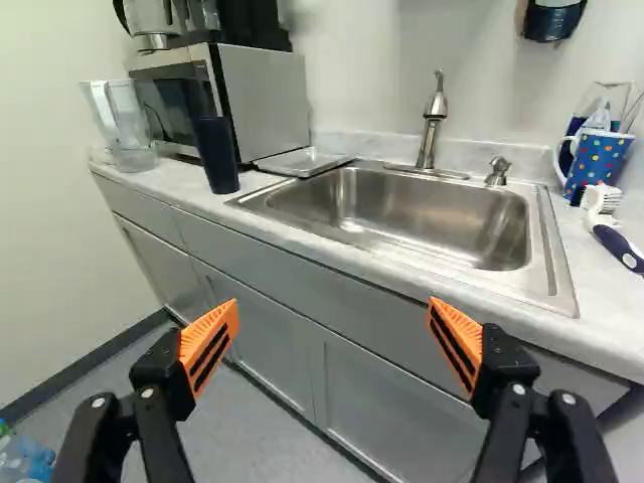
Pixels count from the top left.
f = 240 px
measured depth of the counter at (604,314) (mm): 256
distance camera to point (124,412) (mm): 99
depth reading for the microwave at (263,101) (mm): 721
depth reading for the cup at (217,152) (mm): 530
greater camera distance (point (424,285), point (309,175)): point (309,175)
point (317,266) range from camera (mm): 410
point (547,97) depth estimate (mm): 583
